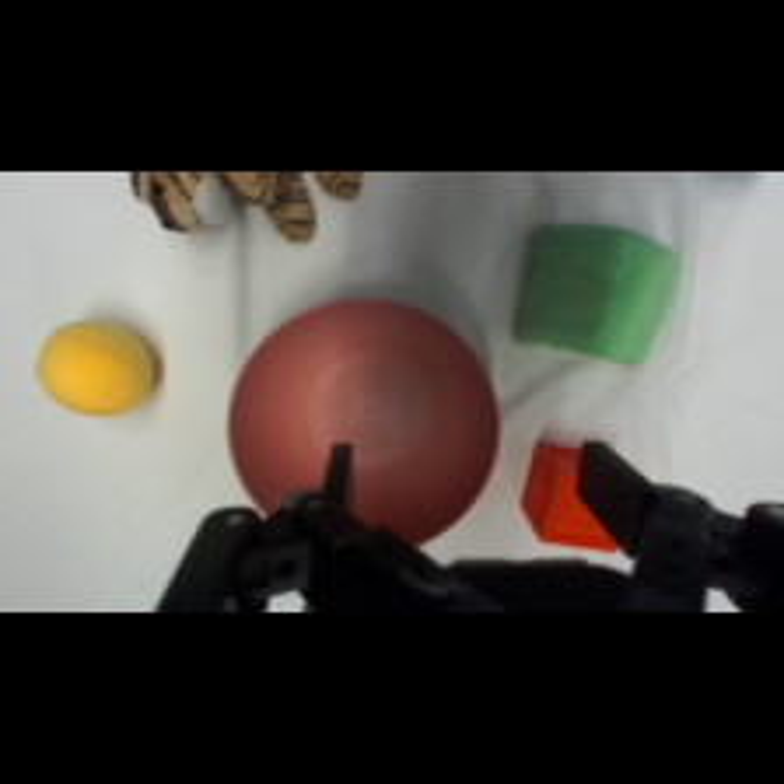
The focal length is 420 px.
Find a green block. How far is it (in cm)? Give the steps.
Location: (596, 292)
Endpoints: (584, 352), (610, 229)
Size in pixels = sqrt((610 - 584)^2 + (352 - 229)^2) = 126 px
True size ≈ 7.7 cm
Distance from the camera = focal length * true size / size in pixels = 420 * 7.7 / 126 = 25.7 cm
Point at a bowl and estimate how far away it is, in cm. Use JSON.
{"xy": [365, 418], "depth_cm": 33.0}
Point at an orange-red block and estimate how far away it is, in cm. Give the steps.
Location: (565, 498)
Endpoints: (538, 447), (578, 548)
Size in pixels = sqrt((578 - 538)^2 + (548 - 447)^2) = 109 px
True size ≈ 7.5 cm
Distance from the camera = focal length * true size / size in pixels = 420 * 7.5 / 109 = 28.9 cm
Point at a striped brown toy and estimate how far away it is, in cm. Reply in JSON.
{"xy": [246, 194], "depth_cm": 23.8}
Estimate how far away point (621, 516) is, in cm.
12.4
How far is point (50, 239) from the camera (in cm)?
30.9
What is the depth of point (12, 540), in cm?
36.9
